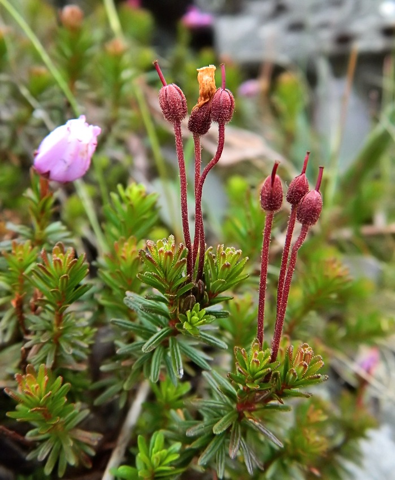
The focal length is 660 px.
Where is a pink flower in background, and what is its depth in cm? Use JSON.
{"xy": [67, 151], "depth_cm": 9.2}
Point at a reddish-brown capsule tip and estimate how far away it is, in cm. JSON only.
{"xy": [222, 102], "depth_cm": 7.8}
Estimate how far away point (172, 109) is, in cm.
8.0
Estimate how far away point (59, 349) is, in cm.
8.9
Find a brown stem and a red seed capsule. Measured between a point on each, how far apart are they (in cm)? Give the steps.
Brown stem: pixel (199, 196), depth ≈ 8.0 cm
Red seed capsule: pixel (311, 204), depth ≈ 7.8 cm
Gap in the image plane ≈ 1.3 cm
Depth gap = 8.0 - 7.8 = 0.2 cm
Straight-line distance = √(gap in the image plane² + depth gap²) = √(1.3² + 0.2²) = 1.3 cm
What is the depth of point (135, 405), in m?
0.10
